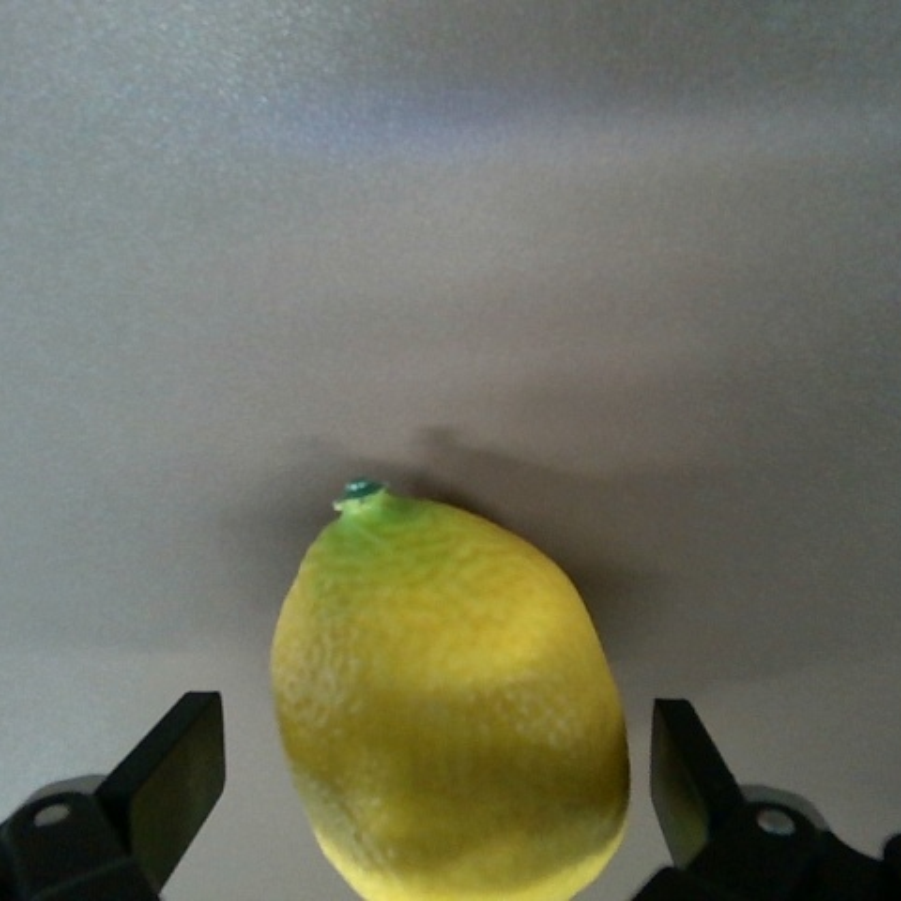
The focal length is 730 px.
I need to line up with the lemon at pixel (451,714). How far sideways? Answer in a sentence.
The left/right gap between the gripper fingers and the lemon at pixel (451,714) measures 5 millimetres to the right.

How far do you have to raise or lower the gripper, in its own frame, to point straight at the lemon at pixel (451,714)? Answer in a sentence.
The up/down move of the end effector in its own frame that lines it up with the lemon at pixel (451,714) is 28 millimetres up.

